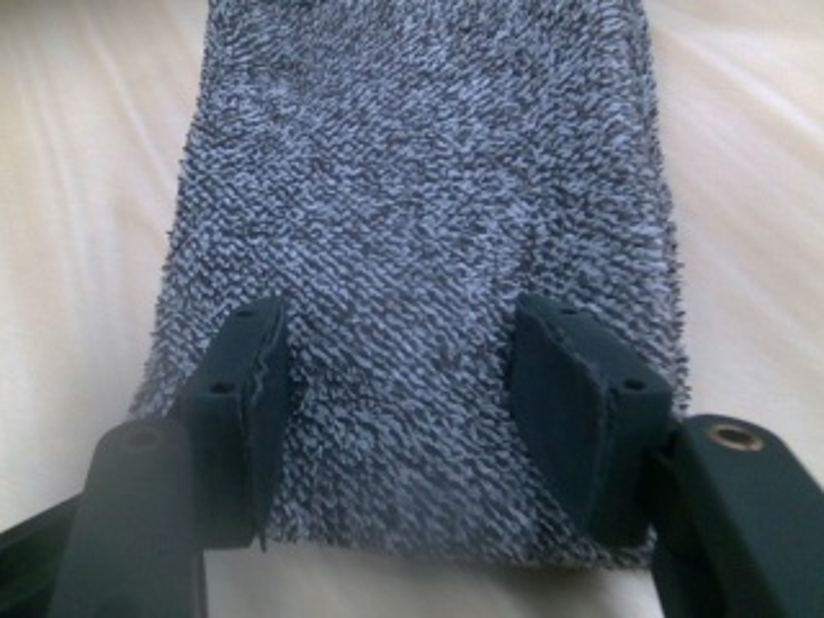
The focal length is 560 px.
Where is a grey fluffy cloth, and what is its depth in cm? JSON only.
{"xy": [423, 178], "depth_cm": 12.3}
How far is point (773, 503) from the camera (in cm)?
5.5
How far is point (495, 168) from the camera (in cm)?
12.1
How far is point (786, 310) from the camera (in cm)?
11.6
